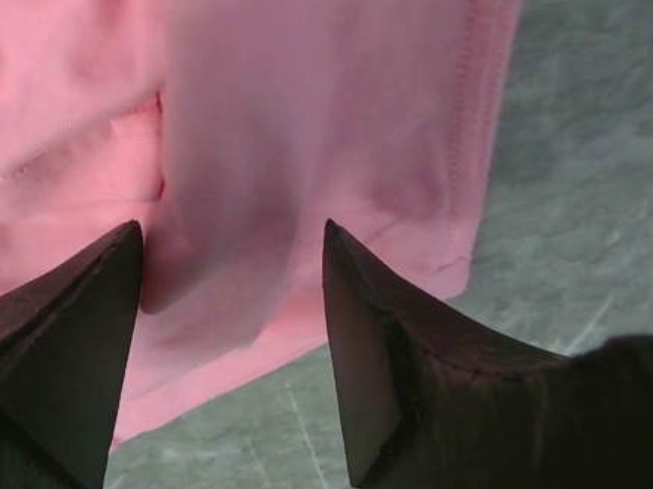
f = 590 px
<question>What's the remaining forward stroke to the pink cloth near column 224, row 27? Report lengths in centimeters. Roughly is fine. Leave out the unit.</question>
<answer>2</answer>
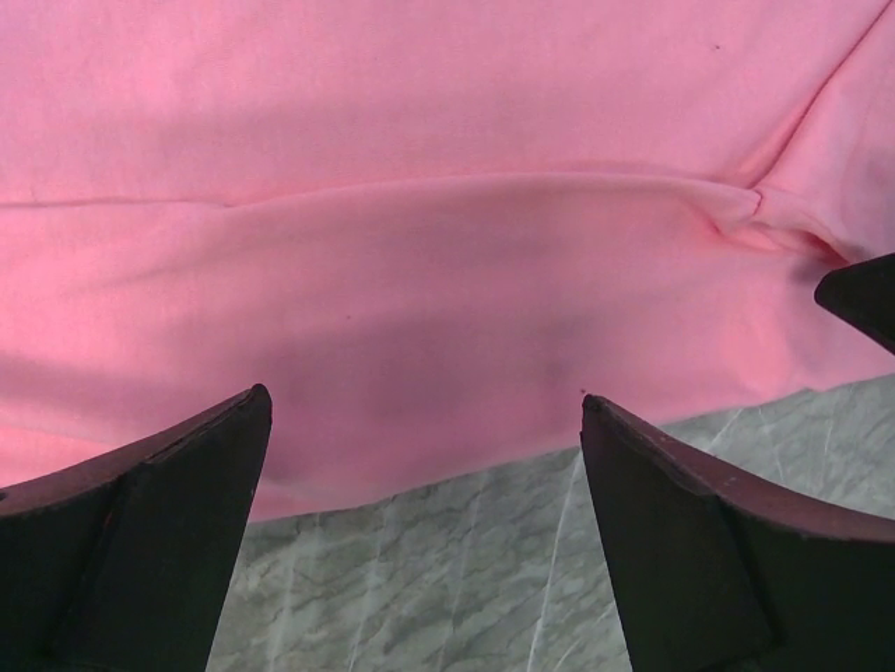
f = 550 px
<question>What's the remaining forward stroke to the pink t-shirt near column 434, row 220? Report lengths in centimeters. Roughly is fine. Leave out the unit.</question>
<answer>6</answer>
